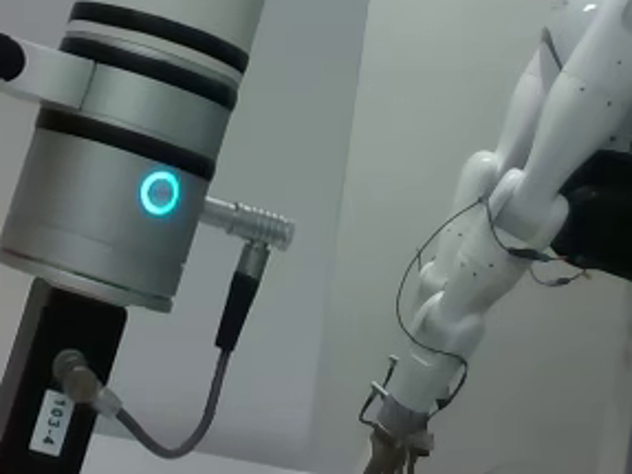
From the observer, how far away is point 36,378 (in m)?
0.425

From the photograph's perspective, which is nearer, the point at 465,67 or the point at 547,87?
the point at 547,87

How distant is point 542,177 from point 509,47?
0.619 meters

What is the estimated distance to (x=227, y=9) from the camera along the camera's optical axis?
440 millimetres

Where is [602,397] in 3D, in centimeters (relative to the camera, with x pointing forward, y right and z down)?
(254.0, 51.0, 28.6)

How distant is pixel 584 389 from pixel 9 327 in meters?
1.874

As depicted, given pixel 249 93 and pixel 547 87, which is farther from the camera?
pixel 547 87

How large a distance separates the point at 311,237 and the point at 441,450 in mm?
1828

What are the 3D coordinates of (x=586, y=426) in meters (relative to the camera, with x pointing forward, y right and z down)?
(2.538, 0.482, 0.338)

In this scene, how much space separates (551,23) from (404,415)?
607mm

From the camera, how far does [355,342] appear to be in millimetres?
2483

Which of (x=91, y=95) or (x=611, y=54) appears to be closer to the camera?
(x=91, y=95)

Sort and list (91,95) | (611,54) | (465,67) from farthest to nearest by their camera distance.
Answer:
1. (465,67)
2. (611,54)
3. (91,95)

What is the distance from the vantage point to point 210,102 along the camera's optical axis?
43.9 centimetres

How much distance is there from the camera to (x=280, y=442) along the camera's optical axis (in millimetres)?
798

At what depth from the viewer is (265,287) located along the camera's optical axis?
0.786 metres

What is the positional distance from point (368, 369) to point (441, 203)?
32.9cm

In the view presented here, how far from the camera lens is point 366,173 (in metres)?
2.440

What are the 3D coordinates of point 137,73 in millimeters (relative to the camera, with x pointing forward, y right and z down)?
(425, -57, -52)

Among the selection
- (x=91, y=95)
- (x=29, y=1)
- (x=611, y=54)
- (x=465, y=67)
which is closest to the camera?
(x=91, y=95)

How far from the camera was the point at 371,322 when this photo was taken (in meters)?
2.477

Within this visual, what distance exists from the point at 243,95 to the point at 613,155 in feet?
4.279

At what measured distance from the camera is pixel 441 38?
7.890ft
